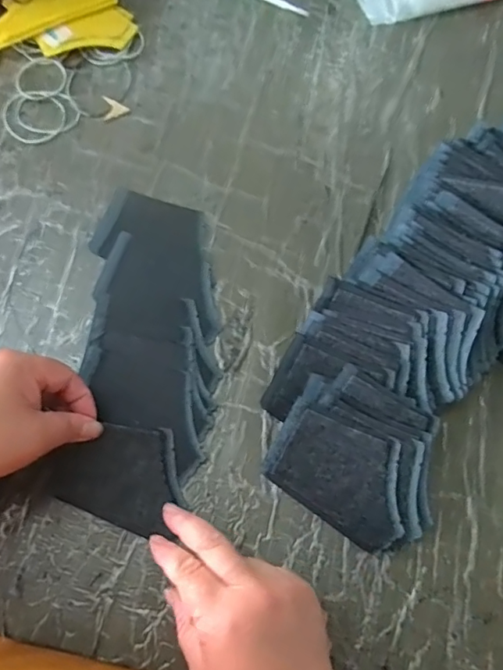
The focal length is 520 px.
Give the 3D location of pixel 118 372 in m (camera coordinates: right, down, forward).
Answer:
(-0.100, 0.029, 0.381)

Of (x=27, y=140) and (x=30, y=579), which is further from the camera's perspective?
(x=27, y=140)

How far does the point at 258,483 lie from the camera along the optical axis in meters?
0.374

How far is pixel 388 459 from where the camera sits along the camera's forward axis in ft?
1.184

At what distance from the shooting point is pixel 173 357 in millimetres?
393

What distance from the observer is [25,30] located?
1.533 feet

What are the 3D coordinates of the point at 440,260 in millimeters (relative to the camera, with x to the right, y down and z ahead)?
(132, -51, 380)

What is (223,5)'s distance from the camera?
20.23 inches

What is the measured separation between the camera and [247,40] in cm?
50.1

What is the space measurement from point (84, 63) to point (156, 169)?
123 millimetres

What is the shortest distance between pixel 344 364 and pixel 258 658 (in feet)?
0.642

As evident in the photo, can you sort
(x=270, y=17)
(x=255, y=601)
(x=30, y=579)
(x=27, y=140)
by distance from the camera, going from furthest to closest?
(x=270, y=17)
(x=27, y=140)
(x=30, y=579)
(x=255, y=601)

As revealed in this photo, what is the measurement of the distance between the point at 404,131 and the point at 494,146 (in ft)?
0.284

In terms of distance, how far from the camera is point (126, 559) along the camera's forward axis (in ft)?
1.153

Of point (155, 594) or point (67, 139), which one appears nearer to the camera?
point (155, 594)

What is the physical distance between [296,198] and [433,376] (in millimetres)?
186

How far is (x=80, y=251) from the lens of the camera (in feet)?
1.379

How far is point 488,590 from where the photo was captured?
360 millimetres

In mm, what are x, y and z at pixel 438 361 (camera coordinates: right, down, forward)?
(132, 20, 379)

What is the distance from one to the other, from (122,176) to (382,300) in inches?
9.54

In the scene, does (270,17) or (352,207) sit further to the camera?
(270,17)

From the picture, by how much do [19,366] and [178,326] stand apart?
129mm

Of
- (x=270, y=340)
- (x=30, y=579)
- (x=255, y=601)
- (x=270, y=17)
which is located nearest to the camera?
(x=255, y=601)
